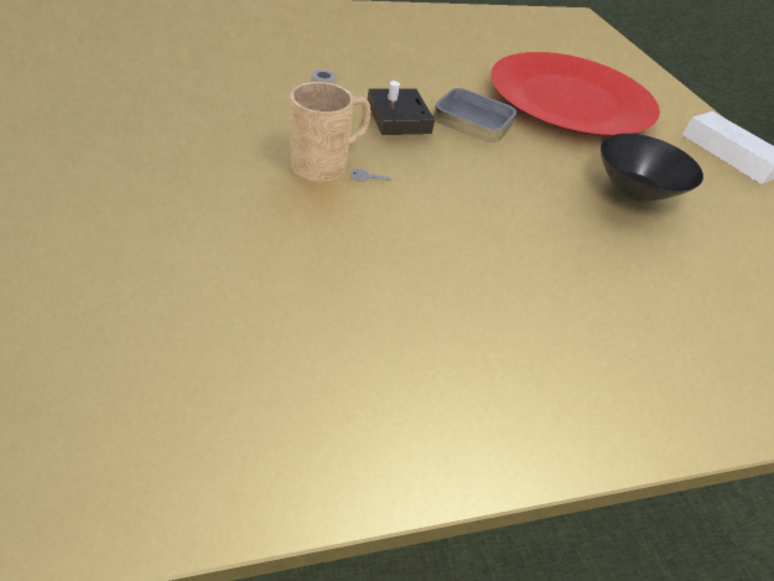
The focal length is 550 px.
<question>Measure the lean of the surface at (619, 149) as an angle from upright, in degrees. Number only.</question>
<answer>39</answer>
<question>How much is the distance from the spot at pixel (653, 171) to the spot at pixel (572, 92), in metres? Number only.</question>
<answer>0.228</answer>
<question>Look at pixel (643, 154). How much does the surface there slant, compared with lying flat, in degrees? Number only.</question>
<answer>49</answer>
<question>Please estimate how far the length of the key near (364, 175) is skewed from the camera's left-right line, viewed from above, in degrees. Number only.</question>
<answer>3</answer>
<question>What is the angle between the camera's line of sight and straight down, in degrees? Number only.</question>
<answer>44</answer>
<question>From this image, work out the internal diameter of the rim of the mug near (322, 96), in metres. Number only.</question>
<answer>0.063</answer>
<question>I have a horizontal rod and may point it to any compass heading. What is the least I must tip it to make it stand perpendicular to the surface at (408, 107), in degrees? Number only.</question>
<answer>90</answer>
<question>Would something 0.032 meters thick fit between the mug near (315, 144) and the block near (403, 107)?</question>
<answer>Yes.</answer>
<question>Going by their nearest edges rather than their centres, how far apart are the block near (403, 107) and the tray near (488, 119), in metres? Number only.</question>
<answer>0.015</answer>
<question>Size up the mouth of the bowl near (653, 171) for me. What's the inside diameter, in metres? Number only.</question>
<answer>0.123</answer>
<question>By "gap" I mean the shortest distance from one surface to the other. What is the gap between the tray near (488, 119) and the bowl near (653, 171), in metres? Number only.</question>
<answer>0.125</answer>
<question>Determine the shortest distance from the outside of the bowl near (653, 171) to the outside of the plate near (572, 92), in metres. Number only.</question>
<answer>0.047</answer>
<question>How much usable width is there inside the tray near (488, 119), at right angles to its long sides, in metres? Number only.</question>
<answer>0.075</answer>
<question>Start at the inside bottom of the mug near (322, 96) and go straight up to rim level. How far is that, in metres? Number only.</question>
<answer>0.083</answer>
